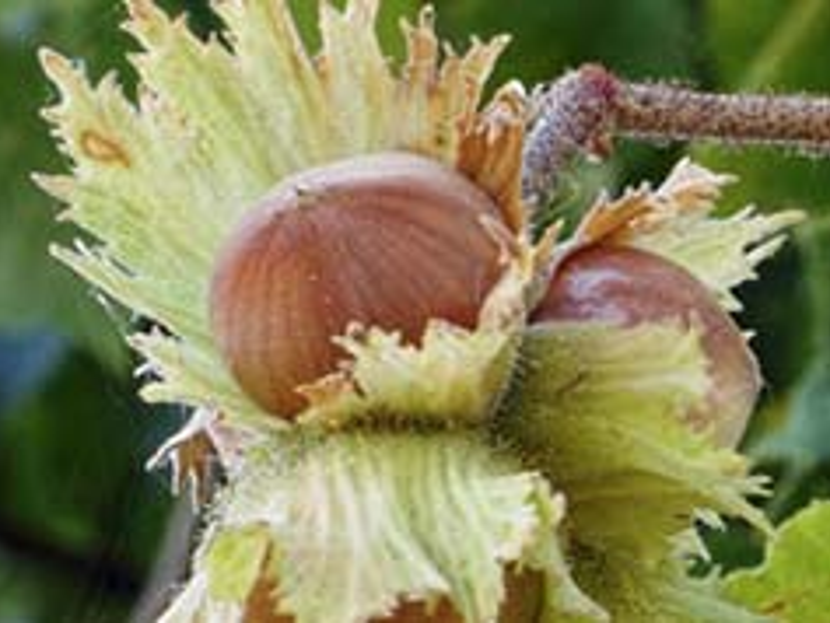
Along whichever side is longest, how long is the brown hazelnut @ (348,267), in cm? Best guess, 1.8 cm.
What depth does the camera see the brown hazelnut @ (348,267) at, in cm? Close to 33.1 cm.
